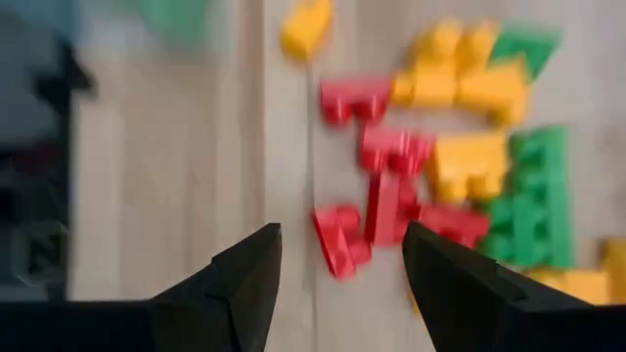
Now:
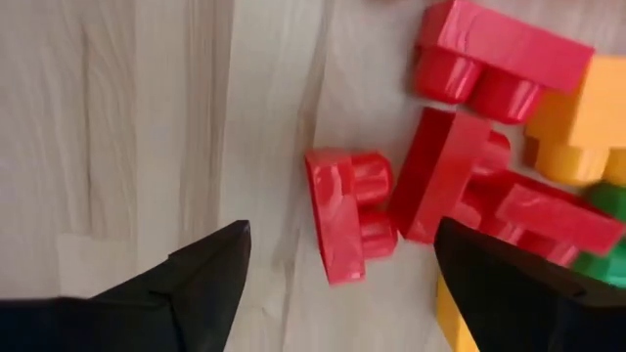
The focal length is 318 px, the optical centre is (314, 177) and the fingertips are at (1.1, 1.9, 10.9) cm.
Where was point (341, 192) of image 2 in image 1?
[334, 226]
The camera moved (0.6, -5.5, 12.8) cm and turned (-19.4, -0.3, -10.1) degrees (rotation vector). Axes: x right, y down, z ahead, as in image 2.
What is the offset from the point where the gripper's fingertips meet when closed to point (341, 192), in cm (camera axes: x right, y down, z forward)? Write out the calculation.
In image 1: (334, 226)
Lens distortion: small
With the camera's turn undone = (334, 226) rotated by (19.4, 0.3, 10.1) degrees = (336, 121)
Disparity in y = 121 - 192 = -71 px
Pixels from centre = 121 - 177 = -56 px
Depth = (focal length × move down - pixels from centre × move ahead) / disparity = (318 × (-5.5) - (-56) × 12.8) / (-71) = (-1749 - (-716.8)) / (-71) = -1032.2 / (-71) = 14.5 cm
Right of the camera = (x - centre x) × depth / focal length = (341 - 314) × 14.5 / 318 = 1.2 cm
Down from the camera = (y - centre y) × depth / focal length = (192 - 177) × 14.5 / 318 = 0.7 cm
Offset = (right, down, depth) - fingertips = (1.2, 0.7, 14.5) - (1.1, 1.9, 10.9) = (0.1, -1.2, 3.6) cm
Between the fingers? no
